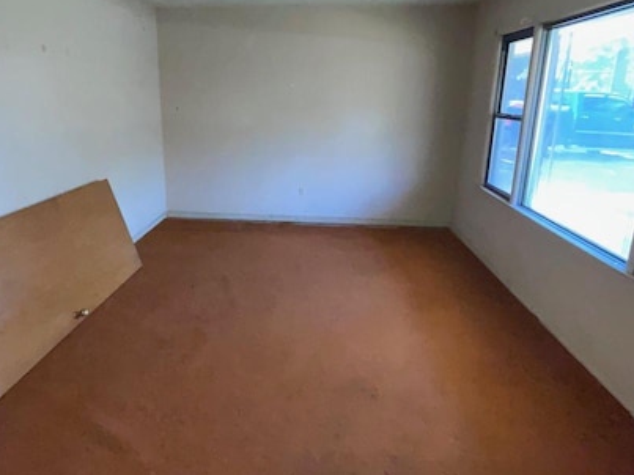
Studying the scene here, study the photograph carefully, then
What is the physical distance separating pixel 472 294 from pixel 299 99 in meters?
2.67

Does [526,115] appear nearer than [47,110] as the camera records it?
No

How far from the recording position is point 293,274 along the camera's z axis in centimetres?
362

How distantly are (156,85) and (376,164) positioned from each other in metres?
2.71

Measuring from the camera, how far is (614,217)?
2.49m

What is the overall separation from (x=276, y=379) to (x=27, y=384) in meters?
1.34

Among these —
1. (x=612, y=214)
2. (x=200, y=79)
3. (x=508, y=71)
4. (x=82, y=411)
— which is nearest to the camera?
(x=82, y=411)

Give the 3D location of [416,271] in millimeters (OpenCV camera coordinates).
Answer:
(859, 265, 3783)

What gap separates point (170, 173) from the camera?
15.7 feet

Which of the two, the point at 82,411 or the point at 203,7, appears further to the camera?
the point at 203,7

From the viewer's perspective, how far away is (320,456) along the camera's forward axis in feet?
6.29

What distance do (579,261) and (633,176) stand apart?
56 centimetres

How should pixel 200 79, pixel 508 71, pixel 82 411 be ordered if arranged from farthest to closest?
1. pixel 200 79
2. pixel 508 71
3. pixel 82 411

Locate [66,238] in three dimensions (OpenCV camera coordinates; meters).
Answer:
(-1.80, -0.01, 2.78)

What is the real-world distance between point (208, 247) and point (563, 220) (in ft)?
9.94

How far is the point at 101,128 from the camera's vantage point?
10.7ft

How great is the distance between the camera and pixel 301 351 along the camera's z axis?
2.61m

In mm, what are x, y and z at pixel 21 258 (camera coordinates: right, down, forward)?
(-1801, 120, 2353)

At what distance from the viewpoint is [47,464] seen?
5.79 ft

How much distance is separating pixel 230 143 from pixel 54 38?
7.48ft

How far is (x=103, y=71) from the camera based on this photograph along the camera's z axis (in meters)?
3.20

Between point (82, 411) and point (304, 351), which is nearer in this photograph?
point (82, 411)

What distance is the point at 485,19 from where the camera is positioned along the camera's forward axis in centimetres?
391
